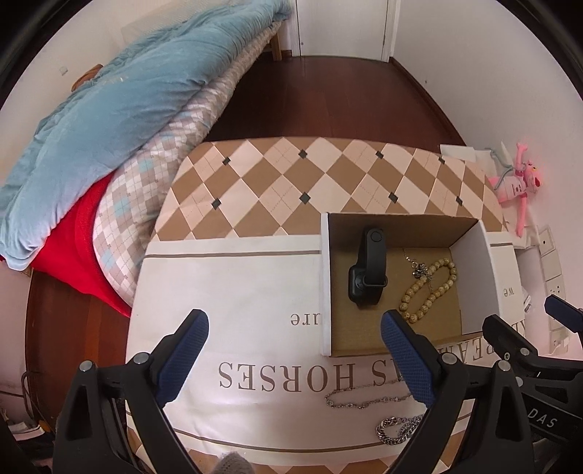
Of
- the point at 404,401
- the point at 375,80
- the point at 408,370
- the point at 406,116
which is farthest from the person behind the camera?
the point at 375,80

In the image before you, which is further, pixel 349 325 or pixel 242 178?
pixel 242 178

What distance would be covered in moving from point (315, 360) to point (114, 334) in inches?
35.52

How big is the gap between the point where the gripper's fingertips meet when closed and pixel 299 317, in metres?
0.105

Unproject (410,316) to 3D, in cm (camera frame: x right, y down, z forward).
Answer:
(12.8, 7.5, 21.2)

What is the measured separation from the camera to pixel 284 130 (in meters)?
1.022

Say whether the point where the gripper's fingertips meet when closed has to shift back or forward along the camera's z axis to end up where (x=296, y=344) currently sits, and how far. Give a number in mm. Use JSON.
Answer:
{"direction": "forward", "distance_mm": 86}

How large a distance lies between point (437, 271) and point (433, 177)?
0.160m

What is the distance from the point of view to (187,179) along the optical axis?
320 mm

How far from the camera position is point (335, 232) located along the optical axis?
219 millimetres

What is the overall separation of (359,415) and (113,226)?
42.1 centimetres

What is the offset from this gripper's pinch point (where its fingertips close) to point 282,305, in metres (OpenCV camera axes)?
(-0.011, 0.026, 0.104)

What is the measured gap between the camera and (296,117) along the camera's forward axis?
3.500ft

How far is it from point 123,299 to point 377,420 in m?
0.443

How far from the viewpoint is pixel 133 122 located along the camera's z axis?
0.912 feet

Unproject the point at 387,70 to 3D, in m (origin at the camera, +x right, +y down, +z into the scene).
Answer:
(0.835, -1.568, 1.389)

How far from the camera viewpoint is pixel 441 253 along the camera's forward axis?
0.240 m

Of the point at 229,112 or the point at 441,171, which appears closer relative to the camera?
the point at 441,171

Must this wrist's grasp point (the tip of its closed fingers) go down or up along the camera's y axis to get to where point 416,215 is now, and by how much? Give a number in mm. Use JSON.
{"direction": "up", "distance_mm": 65}

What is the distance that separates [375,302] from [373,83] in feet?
5.659

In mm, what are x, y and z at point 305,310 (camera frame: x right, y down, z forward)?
(14, 67, 230)

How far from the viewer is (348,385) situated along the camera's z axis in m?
0.193

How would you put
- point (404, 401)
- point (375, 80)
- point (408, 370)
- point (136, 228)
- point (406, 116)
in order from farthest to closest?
1. point (375, 80)
2. point (406, 116)
3. point (136, 228)
4. point (404, 401)
5. point (408, 370)

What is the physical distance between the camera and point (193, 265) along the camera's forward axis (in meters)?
0.259

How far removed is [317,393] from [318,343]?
0.179 feet

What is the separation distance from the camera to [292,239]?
26.5 cm
